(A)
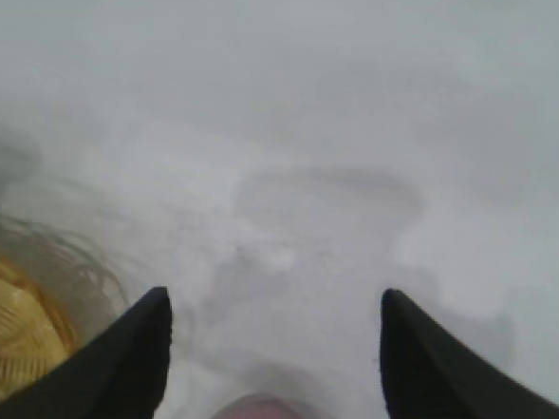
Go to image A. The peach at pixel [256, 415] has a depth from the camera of 21.1 centimeters.
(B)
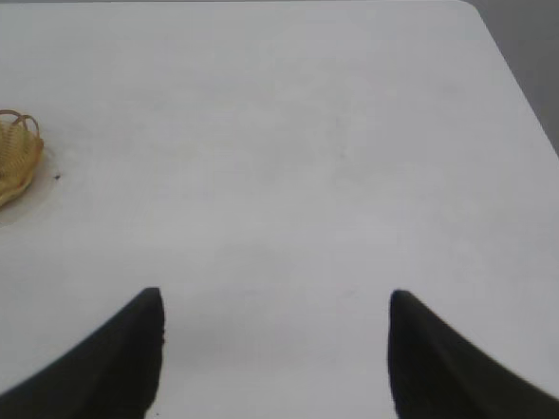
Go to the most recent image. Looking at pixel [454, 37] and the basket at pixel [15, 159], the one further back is pixel [454, 37].
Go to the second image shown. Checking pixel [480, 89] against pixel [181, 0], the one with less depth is pixel [480, 89].
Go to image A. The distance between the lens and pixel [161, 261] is 23.2 centimeters.
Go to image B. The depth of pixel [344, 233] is 41.8 centimeters.
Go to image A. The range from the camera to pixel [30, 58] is 24.8 centimeters.
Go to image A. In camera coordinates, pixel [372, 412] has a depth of 21.5 centimeters.
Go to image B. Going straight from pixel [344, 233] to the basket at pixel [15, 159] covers 30.3 centimeters.
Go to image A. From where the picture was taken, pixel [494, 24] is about 22.1 centimeters away.
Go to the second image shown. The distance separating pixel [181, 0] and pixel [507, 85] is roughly 43.8 centimeters.
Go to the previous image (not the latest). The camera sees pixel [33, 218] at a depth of 24.1 centimeters.
